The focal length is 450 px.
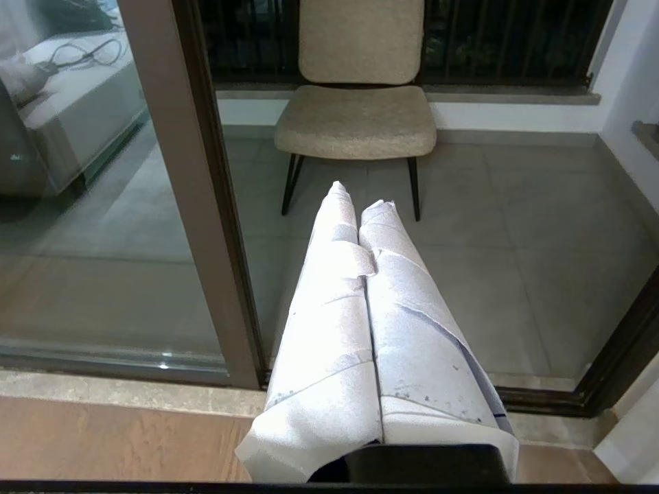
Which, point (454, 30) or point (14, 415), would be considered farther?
point (454, 30)

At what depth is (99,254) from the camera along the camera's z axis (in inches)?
38.77

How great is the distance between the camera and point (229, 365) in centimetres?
120.6

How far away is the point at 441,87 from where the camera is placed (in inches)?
84.80

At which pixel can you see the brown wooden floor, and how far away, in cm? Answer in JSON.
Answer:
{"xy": [51, 438], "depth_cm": 115.1}

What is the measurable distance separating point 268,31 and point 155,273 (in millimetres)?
1616

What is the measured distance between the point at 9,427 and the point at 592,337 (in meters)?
1.77

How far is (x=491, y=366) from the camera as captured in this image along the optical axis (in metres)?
1.39

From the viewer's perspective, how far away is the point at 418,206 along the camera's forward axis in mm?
1868

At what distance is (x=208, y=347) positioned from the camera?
1.19m

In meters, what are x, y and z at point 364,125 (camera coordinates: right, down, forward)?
(0.131, -0.465, 1.718)

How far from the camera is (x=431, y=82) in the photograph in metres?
2.19

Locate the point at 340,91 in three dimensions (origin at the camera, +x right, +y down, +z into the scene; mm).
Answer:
(48, -681, 1965)

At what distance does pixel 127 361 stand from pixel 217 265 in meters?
0.56

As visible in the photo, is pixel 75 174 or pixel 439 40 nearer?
pixel 75 174

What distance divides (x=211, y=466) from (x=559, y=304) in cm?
123.7

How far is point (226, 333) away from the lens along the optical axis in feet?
3.66
